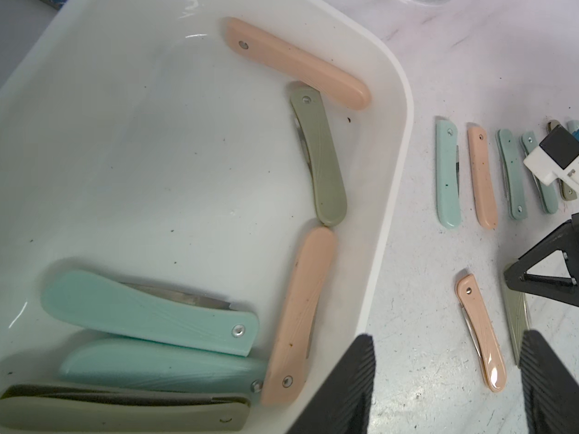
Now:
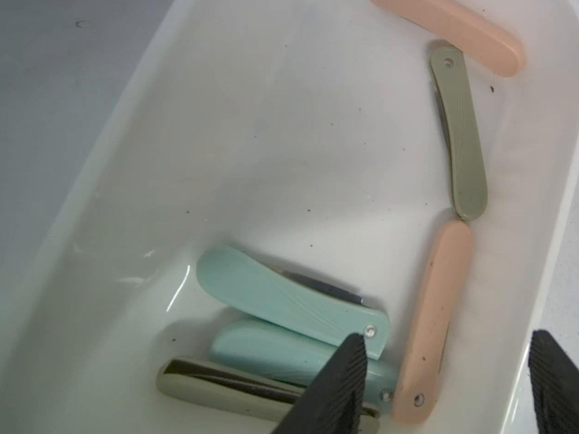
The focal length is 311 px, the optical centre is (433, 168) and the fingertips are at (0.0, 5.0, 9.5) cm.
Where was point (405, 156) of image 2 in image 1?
[270, 177]
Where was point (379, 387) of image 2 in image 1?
[249, 380]
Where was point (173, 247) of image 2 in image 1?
[11, 277]
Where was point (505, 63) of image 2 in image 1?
[354, 100]
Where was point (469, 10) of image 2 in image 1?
[320, 60]
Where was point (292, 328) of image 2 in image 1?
[155, 339]
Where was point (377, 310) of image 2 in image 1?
[246, 311]
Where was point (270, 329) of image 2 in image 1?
[130, 344]
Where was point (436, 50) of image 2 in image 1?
[296, 89]
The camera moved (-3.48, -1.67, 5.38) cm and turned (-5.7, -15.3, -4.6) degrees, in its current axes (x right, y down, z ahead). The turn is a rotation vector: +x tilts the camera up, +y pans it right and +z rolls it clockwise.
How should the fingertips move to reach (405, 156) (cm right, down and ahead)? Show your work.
In image 1: (270, 177)
Lens distortion: small
Corrected for the turn = (270, 177) rotated by (5.7, 15.3, 4.6) degrees = (365, 138)
Shift in x = 365 - 405 = -40 px
Pixels from centre = 365 - 433 = -68 px
Depth = (focal length · move right - pixels from centre · move ahead) / shift = (311 · (-3.48) - (-68) · 5.38) / (-40) = (-1082.28 - (-365.84)) / (-40) = -716.44 / (-40) = 17.9 cm
Right of the camera = (x - centre x) · depth / focal length = (405 - 433) · 17.9 / 311 = -1.6 cm
Down from the camera = (y - centre y) · depth / focal length = (156 - 168) · 17.9 / 311 = -0.7 cm
Offset = (right, down, depth) - fingertips = (-1.6, -0.7, 17.9) - (0.0, 5.0, 9.5) = (-1.6, -5.7, 8.4) cm
If I closed now, would that point be between the fingertips? no
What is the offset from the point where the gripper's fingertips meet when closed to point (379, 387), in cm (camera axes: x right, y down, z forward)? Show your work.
In image 1: (249, 380)
Lens distortion: small
Corrected for the turn = (249, 380) rotated by (5.7, 15.3, 4.6) degrees = (342, 308)
Shift in y = 308 - 387 = -79 px
Pixels from centre = 308 - 168 = 140 px
Depth = (focal length · move down - pixels from centre · move ahead) / shift = (311 · (-1.67) - 140 · 5.38) / (-79) = (-519.37 - 753.2) / (-79) = -1272.57 / (-79) = 16.1 cm
Right of the camera ≈ -2.8 cm
Down from the camera ≈ 10.7 cm
Offset = (right, down, depth) - fingertips = (-2.8, 10.7, 16.1) - (0.0, 5.0, 9.5) = (-2.8, 5.7, 6.6) cm
If I closed now, would that point be between the fingertips? no
